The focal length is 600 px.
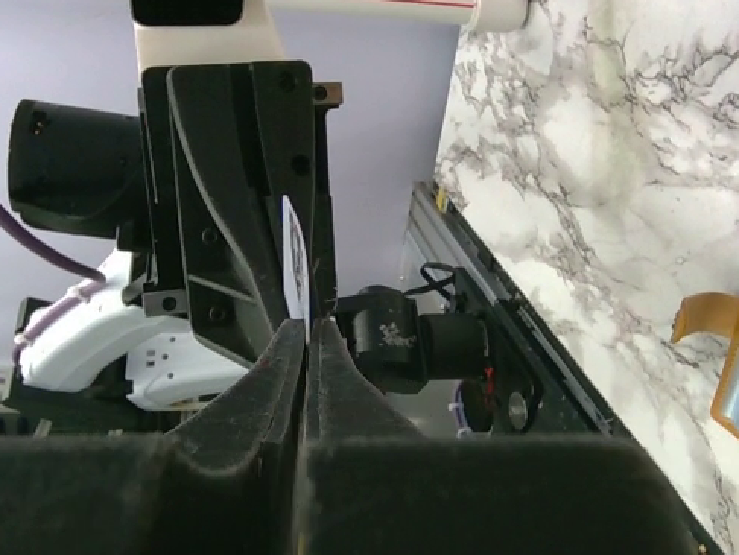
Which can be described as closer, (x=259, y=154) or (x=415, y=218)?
(x=259, y=154)

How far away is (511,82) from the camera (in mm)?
535

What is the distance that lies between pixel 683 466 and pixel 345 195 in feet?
1.768

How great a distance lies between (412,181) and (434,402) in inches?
11.29

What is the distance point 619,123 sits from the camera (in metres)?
0.389

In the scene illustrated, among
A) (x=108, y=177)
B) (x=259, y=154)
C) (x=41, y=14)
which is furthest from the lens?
(x=41, y=14)

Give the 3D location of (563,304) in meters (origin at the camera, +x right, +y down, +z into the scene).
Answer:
(0.146, 0.020, 0.459)

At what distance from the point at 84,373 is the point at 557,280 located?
373 mm

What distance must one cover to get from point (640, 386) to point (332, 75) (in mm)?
495

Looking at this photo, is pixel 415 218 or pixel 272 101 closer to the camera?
pixel 272 101

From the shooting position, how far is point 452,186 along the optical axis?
2.232 ft

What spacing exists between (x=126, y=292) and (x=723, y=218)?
0.342 meters

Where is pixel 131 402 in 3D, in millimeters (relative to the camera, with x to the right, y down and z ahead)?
(-209, 109, 516)

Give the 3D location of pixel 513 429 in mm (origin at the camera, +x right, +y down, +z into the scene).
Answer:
(122, 130, 524)

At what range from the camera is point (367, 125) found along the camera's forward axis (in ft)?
2.440

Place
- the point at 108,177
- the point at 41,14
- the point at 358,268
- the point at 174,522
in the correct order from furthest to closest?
the point at 358,268
the point at 41,14
the point at 108,177
the point at 174,522

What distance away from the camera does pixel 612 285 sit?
15.79 inches

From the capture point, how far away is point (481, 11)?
48.5cm

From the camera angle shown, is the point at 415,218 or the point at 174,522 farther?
the point at 415,218

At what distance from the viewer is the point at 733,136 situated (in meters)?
0.303

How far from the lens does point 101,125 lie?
0.877ft

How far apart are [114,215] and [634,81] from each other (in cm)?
31.6

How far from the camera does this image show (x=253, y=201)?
190mm
